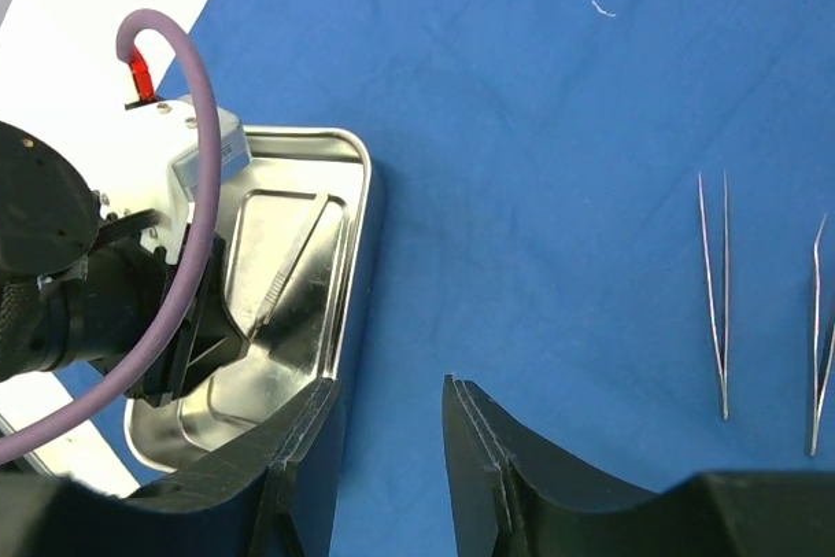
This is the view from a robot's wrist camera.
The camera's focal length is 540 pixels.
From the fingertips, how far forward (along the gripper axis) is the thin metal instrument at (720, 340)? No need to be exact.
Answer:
9 cm
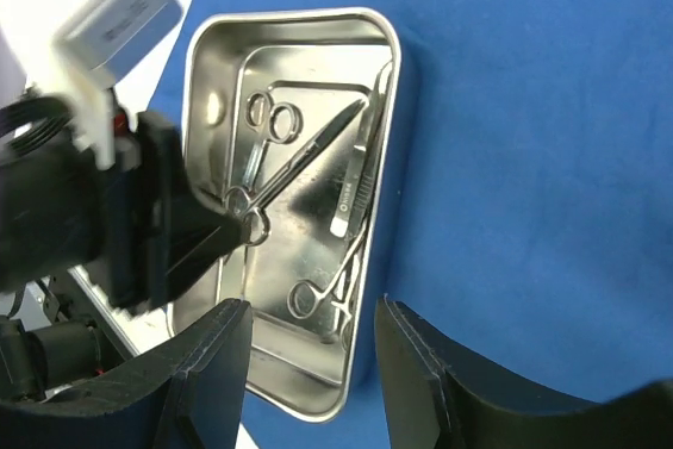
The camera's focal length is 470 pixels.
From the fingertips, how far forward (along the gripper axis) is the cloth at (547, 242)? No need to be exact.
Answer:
7 cm
